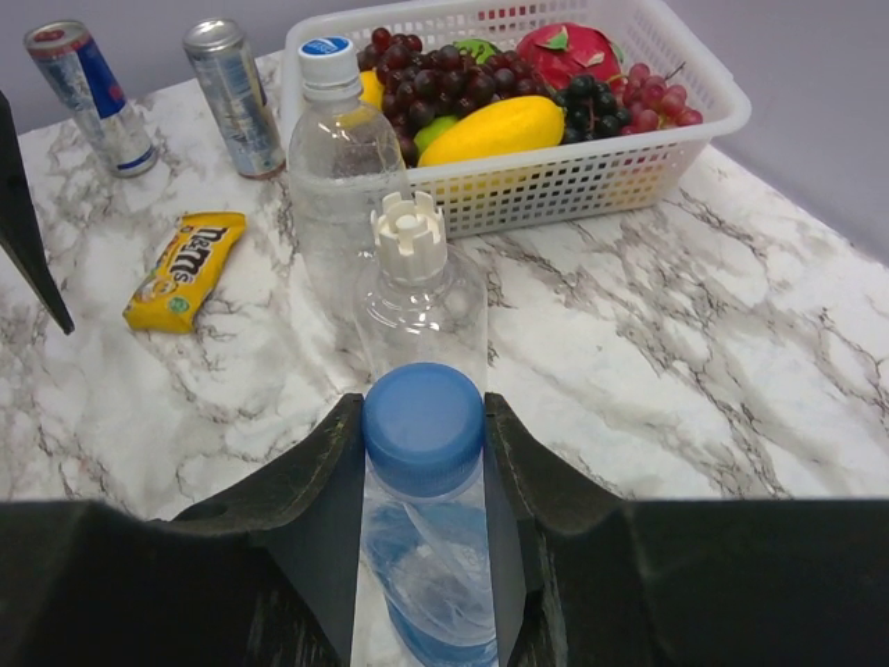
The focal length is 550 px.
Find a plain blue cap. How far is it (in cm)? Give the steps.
Pixel: (424, 409)
Edges: (423, 363), (423, 498)
Span in pixels = 498 − 363 = 135 px
True span ≈ 3.3 cm
Distance from the camera = focal length × true span ÷ span in pixels = 550 × 3.3 ÷ 135 = 13.4 cm
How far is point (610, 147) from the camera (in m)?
0.38
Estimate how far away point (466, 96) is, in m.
0.44
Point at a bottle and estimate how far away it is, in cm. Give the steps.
Pixel: (421, 295)
Edges: (356, 291), (485, 291)
Span in pixels = 485 − 356 = 129 px
True span ≈ 6.3 cm
Distance from the camera = focal length × true span ÷ span in pixels = 550 × 6.3 ÷ 129 = 26.9 cm
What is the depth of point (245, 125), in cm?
50.0
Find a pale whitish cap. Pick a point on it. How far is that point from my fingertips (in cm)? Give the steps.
Where the fingertips would meet: at (425, 408), depth ≈ 14.9 cm
Pale whitish cap: at (409, 229), depth ≈ 23.1 cm
Ahead = object depth − fingertip depth = 23.1 − 14.9 = 8.2 cm
Right of the fingertips ≈ -1.1 cm
Down from the fingertips ≈ -6.5 cm
Total distance = √(ahead² + right² + down²) = √(8.2² + (-1.1)² + (-6.5)²) = 10.5 cm
